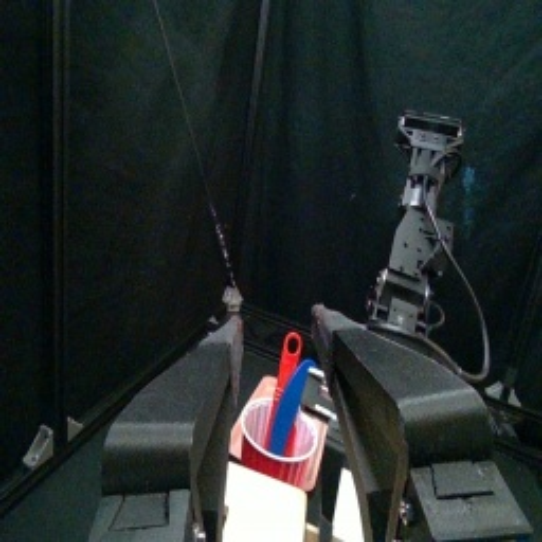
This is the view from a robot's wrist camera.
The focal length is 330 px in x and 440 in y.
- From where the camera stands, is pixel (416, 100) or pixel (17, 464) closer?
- pixel (17, 464)
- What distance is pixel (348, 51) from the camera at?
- 805 mm
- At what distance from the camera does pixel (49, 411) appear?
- 459 mm
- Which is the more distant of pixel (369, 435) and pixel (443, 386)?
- pixel (369, 435)
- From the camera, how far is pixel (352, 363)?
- 100 mm
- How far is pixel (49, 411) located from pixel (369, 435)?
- 501 mm
